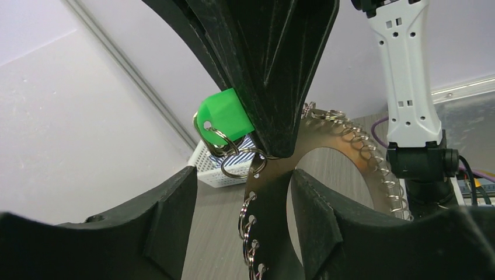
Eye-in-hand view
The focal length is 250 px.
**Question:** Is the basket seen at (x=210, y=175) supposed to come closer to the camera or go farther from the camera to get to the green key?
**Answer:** closer

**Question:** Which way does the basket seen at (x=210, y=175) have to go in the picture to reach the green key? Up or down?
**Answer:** up

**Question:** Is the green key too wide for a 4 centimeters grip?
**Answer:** no

